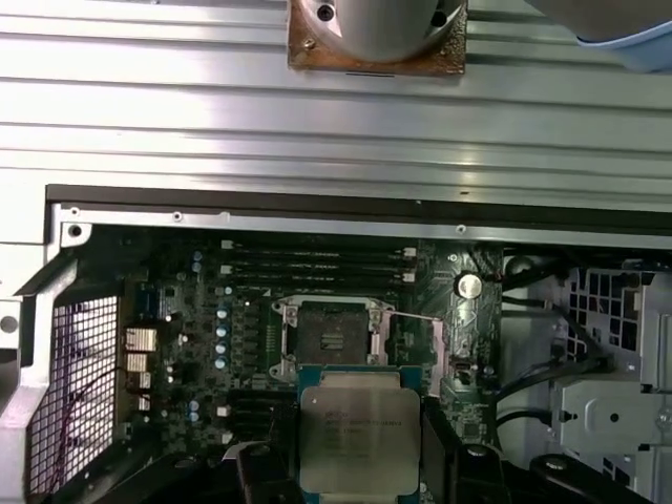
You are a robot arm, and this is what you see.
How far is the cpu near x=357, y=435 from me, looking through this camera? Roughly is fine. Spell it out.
Six inches
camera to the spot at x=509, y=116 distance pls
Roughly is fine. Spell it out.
Fifteen inches
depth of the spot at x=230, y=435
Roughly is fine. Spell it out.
Fourteen inches
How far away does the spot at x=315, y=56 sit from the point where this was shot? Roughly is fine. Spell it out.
Fourteen inches
